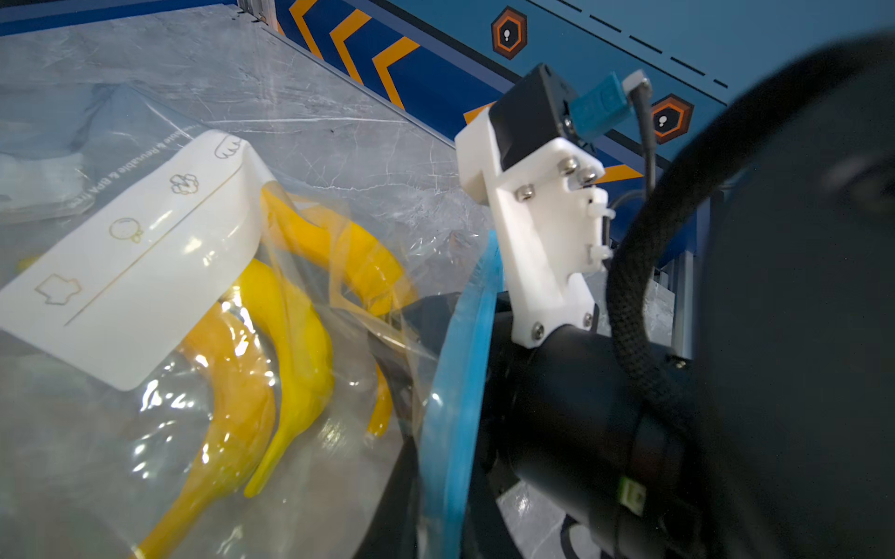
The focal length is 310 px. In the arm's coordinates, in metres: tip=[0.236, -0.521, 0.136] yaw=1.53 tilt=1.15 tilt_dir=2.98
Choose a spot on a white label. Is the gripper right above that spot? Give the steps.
White label: pixel (110, 299)
Where the gripper would land: (386, 491)
Offset right in the picture ≈ -0.147 m
Offset up in the picture ≈ 0.065 m
Picture right, in the arm's axes = (cos(yaw), sin(yaw)) = (cos(1.53), sin(1.53)) = (0.041, 0.999)
Picture up, in the arm's axes = (-sin(yaw), cos(yaw)) = (-0.999, 0.041)
Move = offset right × picture right + offset up × picture up = -0.147 × (0.041, 0.999) + 0.065 × (-0.999, 0.041) = (-0.071, -0.144) m
New position = tip + move = (0.236, -0.521) + (-0.071, -0.144) = (0.165, -0.665) m
Length of the move = √((-0.071)² + (-0.144)²) = 0.161 m
Lined up (within 0.02 m)? 0.161 ≥ 0.02, so no
